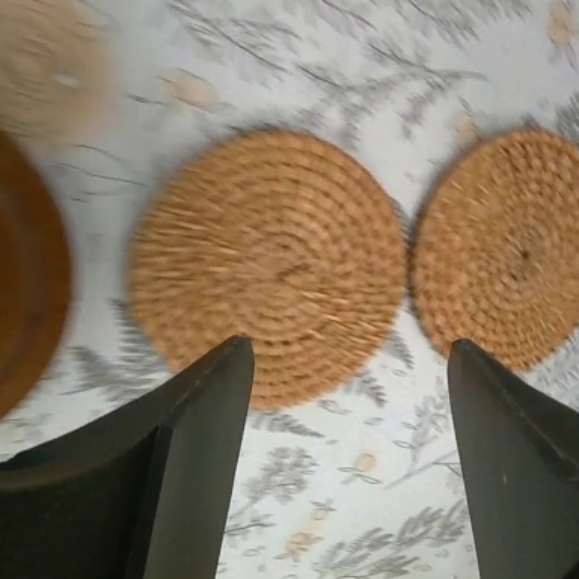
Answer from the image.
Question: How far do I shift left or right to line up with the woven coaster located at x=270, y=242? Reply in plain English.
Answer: Should be 0.027 m to the left.

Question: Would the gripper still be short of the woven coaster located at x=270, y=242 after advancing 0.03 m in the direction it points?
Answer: yes

